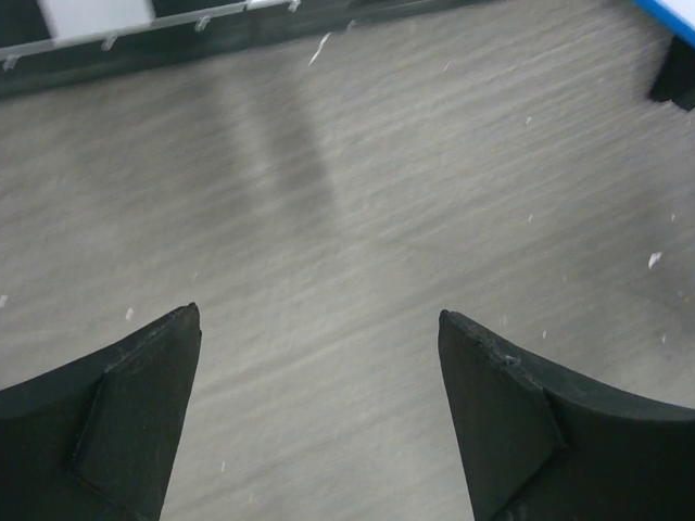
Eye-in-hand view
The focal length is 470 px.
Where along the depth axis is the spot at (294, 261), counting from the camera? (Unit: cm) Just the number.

23.8

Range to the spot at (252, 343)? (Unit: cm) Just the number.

24.7

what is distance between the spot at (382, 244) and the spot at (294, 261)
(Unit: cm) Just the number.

4.7

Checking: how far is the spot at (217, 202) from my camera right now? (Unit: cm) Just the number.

21.9

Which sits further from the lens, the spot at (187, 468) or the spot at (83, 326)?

spot at (187, 468)

